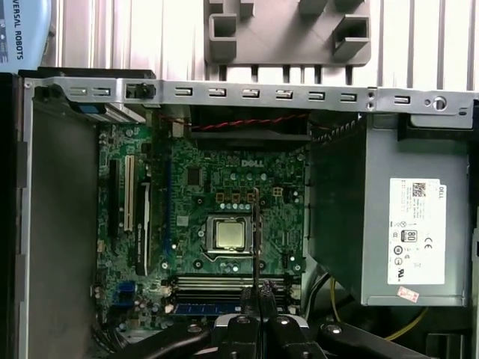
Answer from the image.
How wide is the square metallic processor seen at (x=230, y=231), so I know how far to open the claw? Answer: about 3.3 centimetres
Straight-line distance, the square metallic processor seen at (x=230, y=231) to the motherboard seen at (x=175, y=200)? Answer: about 7.5 centimetres
